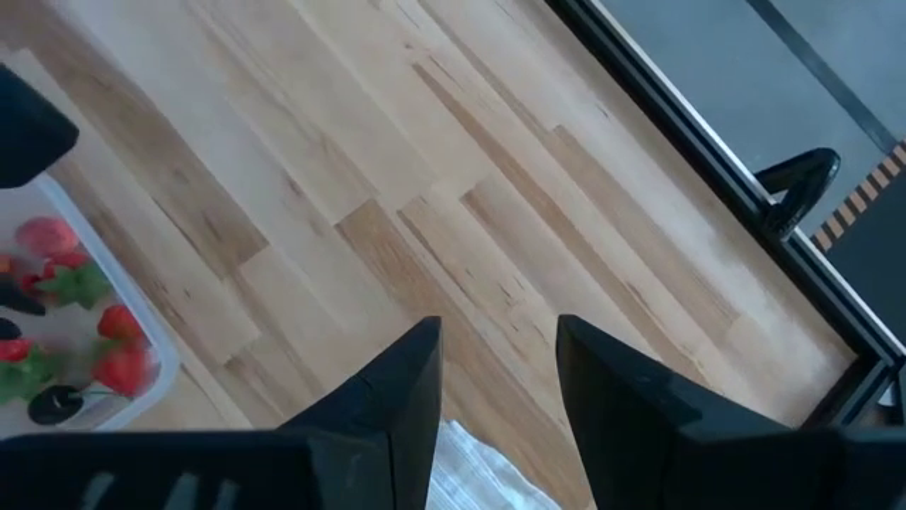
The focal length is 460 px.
How far must the end effector move forward until its tips are level with the green-topped strawberry at [74, 282] (cm)?
=> 17.4 cm
Is the tool tip left of the small red fruit at [118, 325]? True or false?
=> false
Looking at the image, is the green-topped strawberry at [74, 282] situated on the gripper's left or right?
=> left
What's the approach distance from the fingertips to the small red fruit at [118, 325] (cm)?
=> 17.3 cm
